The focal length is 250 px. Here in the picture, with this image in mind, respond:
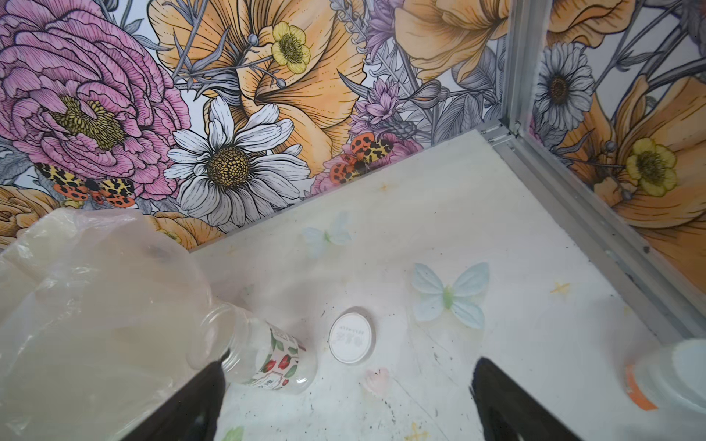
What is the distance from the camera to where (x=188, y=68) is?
15.66 inches

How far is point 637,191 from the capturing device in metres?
0.317

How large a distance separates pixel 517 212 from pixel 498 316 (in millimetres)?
155

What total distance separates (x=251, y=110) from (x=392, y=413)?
49.5cm

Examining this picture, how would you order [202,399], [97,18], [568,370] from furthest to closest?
1. [97,18]
2. [568,370]
3. [202,399]

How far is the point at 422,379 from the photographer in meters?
0.296

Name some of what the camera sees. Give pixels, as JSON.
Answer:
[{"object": "orange-labelled bottle", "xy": [664, 377]}]

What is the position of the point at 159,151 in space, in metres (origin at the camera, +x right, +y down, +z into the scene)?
(-0.370, -0.145, 0.488)

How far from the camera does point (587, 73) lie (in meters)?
0.327

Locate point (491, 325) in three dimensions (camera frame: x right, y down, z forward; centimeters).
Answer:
(17.6, 10.8, 30.1)

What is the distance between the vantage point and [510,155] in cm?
43.7

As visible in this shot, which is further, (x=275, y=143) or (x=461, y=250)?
(x=275, y=143)

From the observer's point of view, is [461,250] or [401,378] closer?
[401,378]

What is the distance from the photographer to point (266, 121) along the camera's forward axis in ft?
1.554

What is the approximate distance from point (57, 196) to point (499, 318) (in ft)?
2.782

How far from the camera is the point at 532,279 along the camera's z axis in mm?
311

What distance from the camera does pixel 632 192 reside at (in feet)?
1.061

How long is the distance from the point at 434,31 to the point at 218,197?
0.533 metres
